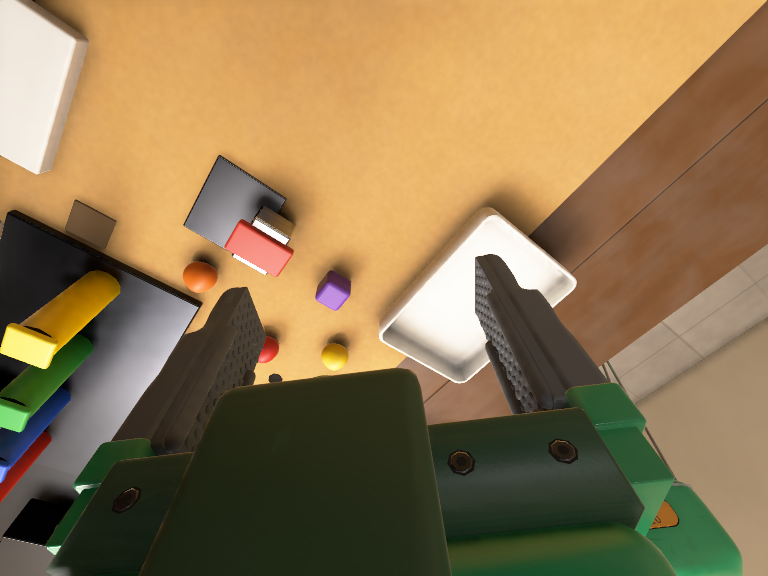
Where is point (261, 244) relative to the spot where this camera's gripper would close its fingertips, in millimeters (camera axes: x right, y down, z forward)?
(-81, -36, 107)

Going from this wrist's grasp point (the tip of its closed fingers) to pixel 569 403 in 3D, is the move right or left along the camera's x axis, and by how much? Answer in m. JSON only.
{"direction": "right", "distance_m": 0.051}

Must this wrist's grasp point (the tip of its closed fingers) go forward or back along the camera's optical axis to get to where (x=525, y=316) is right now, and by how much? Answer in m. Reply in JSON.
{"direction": "back", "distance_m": 0.047}

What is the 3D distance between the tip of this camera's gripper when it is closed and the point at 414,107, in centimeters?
16.6

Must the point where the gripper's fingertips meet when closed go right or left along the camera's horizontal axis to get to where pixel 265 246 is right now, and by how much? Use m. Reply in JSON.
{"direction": "left", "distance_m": 0.078}

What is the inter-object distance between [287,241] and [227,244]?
4.2 cm

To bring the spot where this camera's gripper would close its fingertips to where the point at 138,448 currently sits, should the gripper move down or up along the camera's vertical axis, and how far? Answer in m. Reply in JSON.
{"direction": "down", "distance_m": 0.033}

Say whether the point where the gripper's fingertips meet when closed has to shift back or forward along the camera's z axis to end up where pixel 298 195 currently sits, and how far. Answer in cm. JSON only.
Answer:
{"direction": "forward", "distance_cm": 12.6}

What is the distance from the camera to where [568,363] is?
0.092m

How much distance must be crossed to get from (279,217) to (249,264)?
43mm

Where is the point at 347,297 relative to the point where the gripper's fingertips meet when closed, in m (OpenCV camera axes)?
(-0.023, 0.003, 0.150)

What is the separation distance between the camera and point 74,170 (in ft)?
0.874

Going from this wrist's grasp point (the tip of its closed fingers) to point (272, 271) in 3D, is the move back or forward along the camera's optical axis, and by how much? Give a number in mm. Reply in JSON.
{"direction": "forward", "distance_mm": 119}

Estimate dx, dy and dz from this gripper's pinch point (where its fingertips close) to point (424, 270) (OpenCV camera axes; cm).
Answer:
(4.4, -2.0, 16.0)

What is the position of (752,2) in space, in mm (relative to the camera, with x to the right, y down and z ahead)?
(236, -183, 233)

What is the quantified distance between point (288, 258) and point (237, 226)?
4.1 cm

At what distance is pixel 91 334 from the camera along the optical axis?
334 millimetres

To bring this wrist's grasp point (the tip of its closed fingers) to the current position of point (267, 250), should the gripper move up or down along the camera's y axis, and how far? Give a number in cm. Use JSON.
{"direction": "up", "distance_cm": 3.2}

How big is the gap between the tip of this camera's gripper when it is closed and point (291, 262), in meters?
0.174

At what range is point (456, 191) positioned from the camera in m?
0.288
